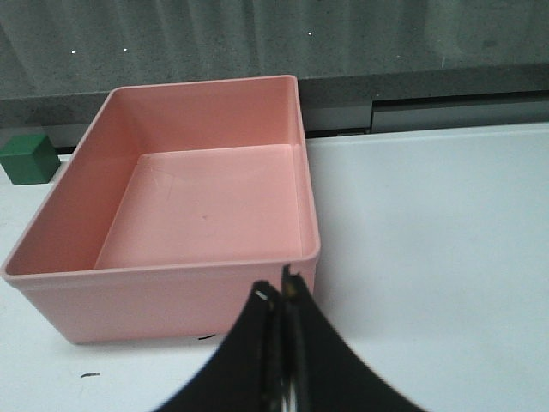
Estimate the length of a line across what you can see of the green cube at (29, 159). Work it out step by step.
Physical size ≈ 6.5 cm
Edges: (28, 134), (31, 183)
Size in the image = √((31 − 28)² + (183 − 134)²) = 49 px
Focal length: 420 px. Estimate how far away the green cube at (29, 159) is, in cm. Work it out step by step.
Depth = focal length × physical size / size in the image = 420 × 6.5 / 49 = 55.7 cm
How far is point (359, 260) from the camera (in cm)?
42.7
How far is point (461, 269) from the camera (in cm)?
41.1
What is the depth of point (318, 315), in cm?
9.2
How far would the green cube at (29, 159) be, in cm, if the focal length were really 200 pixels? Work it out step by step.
Depth = focal length × physical size / size in the image = 200 × 6.5 / 49 = 26.5 cm
